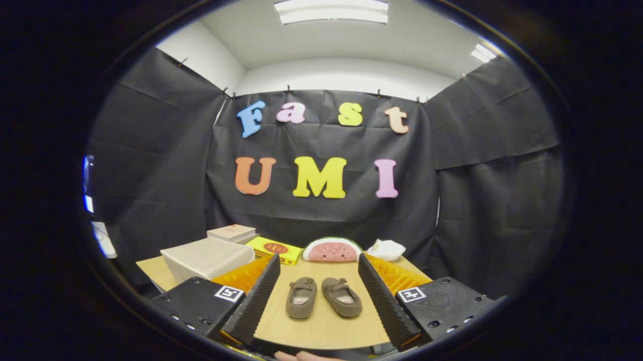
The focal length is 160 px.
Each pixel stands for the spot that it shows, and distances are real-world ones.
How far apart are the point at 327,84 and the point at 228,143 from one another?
1154 mm

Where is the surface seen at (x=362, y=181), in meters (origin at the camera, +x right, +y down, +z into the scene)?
(0.247, -0.012, 1.074)

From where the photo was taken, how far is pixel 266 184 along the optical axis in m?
1.097

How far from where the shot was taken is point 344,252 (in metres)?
0.708

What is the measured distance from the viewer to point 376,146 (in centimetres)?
111.5

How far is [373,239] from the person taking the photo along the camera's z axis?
40.04 inches

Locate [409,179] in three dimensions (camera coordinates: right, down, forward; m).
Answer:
(0.594, -0.033, 1.056)

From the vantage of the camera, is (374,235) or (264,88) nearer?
(374,235)

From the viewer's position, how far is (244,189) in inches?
42.91

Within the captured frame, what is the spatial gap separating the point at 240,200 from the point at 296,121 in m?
0.825

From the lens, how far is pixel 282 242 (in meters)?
1.021

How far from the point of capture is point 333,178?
109.0 centimetres

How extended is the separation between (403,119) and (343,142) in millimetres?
596

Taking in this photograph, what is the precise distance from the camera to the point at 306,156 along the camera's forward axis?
1123mm

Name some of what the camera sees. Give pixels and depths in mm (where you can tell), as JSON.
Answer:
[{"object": "closed whitish storage box", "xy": [207, 257]}, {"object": "flat pale box", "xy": [232, 233], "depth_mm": 693}, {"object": "wooden table", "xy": [321, 328]}, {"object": "watermelon-shaped plush", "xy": [331, 250], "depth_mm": 710}, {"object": "yellow carton", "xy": [274, 249], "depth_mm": 711}]

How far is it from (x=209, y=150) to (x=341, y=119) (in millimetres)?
1176

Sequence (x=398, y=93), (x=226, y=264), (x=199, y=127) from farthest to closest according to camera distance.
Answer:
(x=398, y=93), (x=199, y=127), (x=226, y=264)
